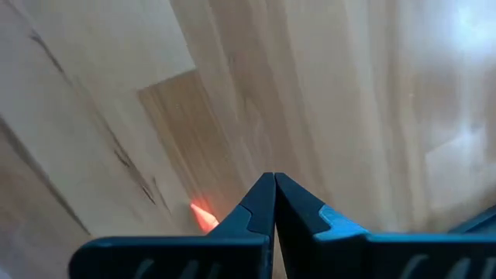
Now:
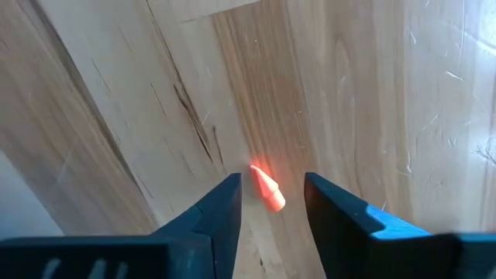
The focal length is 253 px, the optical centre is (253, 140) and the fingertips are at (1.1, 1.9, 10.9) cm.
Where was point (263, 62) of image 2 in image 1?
[186, 121]
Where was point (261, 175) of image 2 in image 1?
[199, 211]
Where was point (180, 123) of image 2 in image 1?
[123, 179]
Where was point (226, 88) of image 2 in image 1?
[159, 145]
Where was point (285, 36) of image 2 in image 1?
[201, 99]
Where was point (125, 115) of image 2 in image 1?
[73, 178]
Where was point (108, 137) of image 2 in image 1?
[57, 195]
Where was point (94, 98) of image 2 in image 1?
[42, 166]
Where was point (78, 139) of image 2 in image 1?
[31, 203]
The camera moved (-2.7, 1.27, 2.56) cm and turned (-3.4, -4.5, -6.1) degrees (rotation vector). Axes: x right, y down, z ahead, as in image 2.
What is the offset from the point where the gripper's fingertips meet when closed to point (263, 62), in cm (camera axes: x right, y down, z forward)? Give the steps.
In image 1: (186, 121)
Lens distortion: small
With the camera's turn undone = (186, 121) rotated by (3.4, 4.5, 6.1) degrees = (210, 100)
Disparity in x = 210 - 263 = -53 px
Pixels from centre = 210 - 253 = -43 px
Depth = (focal length · move right - pixels from centre · move ahead) / disparity = (253 · (-2.7) - (-43) · 2.56) / (-53) = (-683.1 - (-110.08)) / (-53) = -573.02 / (-53) = 10.8 cm
Right of the camera = (x - centre x) · depth / focal length = (263 - 253) · 10.8 / 253 = 0.4 cm
Down from the camera = (y - centre y) · depth / focal length = (62 - 140) · 10.8 / 253 = -3.3 cm
Offset = (right, down, depth) - fingertips = (0.4, -3.3, 10.8) - (1.1, 1.9, 10.9) = (-0.7, -5.2, -0.1) cm
Would the fingertips close on that exact spot? no
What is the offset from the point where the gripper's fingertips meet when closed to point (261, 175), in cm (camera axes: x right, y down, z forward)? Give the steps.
In image 1: (199, 211)
Lens distortion: small
With the camera's turn undone = (199, 211) rotated by (3.4, 4.5, 6.1) degrees = (214, 189)
Disparity in x = 214 - 261 = -47 px
Pixels from centre = 214 - 253 = -39 px
Depth = (focal length · move right - pixels from centre · move ahead) / disparity = (253 · (-2.7) - (-39) · 2.56) / (-47) = (-683.1 - (-99.84)) / (-47) = -583.26 / (-47) = 12.4 cm
Right of the camera = (x - centre x) · depth / focal length = (261 - 253) · 12.4 / 253 = 0.4 cm
Down from the camera = (y - centre y) · depth / focal length = (175 - 140) · 12.4 / 253 = 1.7 cm
Offset = (right, down, depth) - fingertips = (0.4, 1.7, 12.4) - (1.1, 1.9, 10.9) = (-0.7, -0.2, 1.5) cm
Would the fingertips close on that exact spot? maybe
